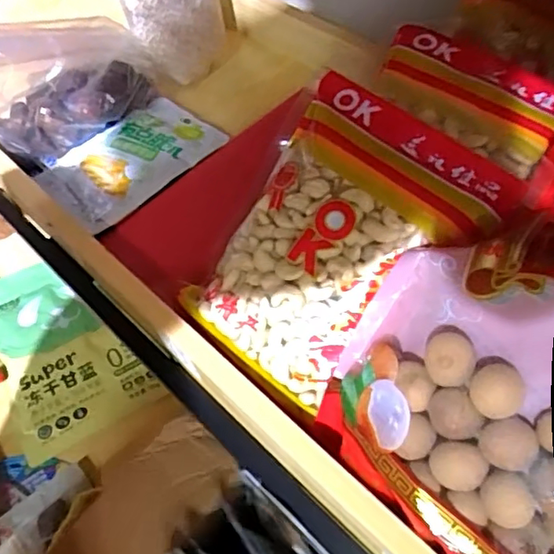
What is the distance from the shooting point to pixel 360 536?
1.066ft

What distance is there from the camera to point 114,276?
1.411ft

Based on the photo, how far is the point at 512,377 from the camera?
0.28m

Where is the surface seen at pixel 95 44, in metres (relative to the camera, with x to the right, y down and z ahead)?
(-0.170, -0.217, 0.539)

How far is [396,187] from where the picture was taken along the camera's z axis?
357 millimetres

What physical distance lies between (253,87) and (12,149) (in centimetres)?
24.5

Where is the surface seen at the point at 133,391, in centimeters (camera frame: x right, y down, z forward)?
(-20.6, 16.5, 82.9)

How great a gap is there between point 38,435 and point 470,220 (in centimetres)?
67.5

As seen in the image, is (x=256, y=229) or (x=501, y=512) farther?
(x=256, y=229)

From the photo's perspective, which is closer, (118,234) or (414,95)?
(414,95)

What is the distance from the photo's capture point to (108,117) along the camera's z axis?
541mm

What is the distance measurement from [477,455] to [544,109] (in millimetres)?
244

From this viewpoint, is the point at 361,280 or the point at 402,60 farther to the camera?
the point at 402,60

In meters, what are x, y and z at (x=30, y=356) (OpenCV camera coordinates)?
(-0.367, 0.118, 0.858)

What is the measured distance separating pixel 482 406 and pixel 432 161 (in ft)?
0.52

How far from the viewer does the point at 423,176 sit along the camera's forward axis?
35.7cm

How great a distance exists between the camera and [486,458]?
0.908 ft

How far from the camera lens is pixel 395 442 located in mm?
301

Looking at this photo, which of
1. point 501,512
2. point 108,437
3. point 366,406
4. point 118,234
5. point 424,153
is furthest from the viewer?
point 108,437

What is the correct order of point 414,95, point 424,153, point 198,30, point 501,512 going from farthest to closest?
point 198,30 > point 414,95 > point 424,153 > point 501,512

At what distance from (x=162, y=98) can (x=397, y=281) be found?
1.171 ft

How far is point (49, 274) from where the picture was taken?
945 millimetres

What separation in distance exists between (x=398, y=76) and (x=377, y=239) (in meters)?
0.14
